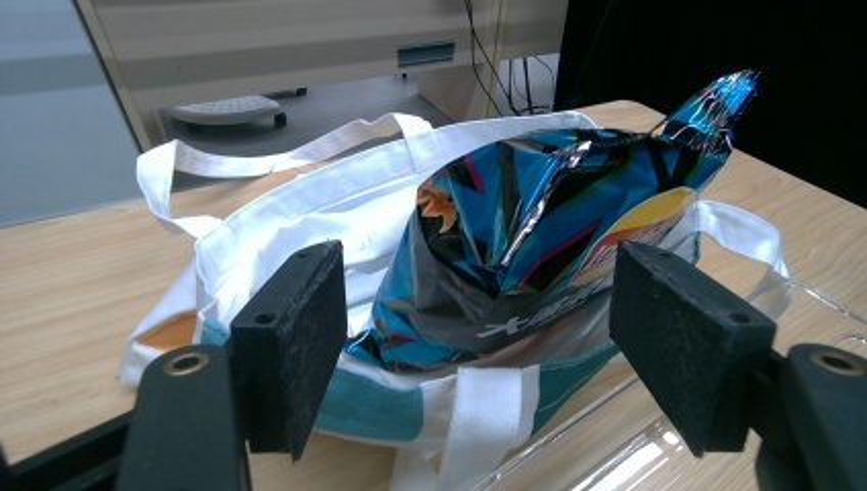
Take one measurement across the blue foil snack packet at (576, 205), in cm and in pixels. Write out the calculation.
True span ≈ 18.9 cm
Endpoints: (373, 307), (730, 128)
Span in the image = √((730 − 373)² + (307 − 128)²) = 399 px
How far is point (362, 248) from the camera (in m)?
0.328
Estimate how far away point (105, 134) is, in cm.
114.3
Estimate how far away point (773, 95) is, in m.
1.151
